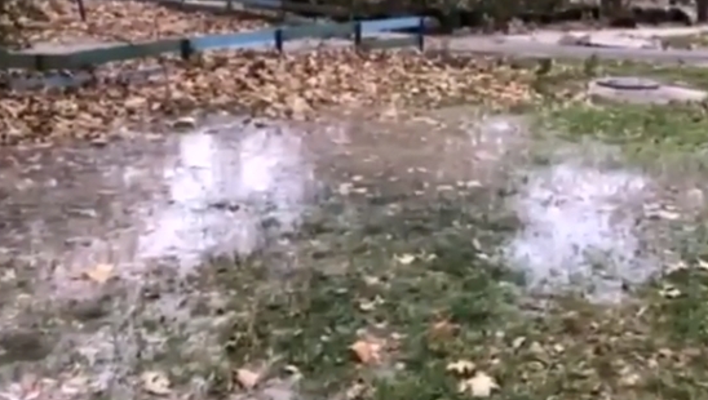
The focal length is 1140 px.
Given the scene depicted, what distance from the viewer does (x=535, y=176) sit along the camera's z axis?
24.7 ft

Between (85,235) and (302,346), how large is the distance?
6.68 feet

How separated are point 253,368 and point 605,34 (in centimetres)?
1647

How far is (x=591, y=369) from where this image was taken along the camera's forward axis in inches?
168

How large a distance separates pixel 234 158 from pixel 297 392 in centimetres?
418

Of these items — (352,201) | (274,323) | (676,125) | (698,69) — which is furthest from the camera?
(698,69)

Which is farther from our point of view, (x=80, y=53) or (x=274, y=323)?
(x=80, y=53)

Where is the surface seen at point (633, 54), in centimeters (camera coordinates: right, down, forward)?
(376, -196, 1527)

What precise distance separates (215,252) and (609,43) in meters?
13.1

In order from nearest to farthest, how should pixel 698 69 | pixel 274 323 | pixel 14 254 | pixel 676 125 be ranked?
1. pixel 274 323
2. pixel 14 254
3. pixel 676 125
4. pixel 698 69

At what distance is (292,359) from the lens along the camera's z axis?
4.37 m

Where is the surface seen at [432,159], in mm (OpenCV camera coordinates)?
(558, -291, 8159)

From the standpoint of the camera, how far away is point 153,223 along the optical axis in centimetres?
628

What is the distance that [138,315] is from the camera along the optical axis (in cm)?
484

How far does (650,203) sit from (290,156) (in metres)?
2.65

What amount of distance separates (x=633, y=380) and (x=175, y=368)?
1.70 m

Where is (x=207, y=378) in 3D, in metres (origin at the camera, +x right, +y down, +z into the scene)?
(-0.53, 0.65, 4.19)

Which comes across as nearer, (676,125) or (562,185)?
(562,185)

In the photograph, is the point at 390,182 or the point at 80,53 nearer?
the point at 390,182

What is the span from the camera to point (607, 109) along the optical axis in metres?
10.3

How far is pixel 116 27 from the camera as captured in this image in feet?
59.0

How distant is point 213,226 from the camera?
245 inches

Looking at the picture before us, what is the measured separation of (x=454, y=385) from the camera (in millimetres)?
4112
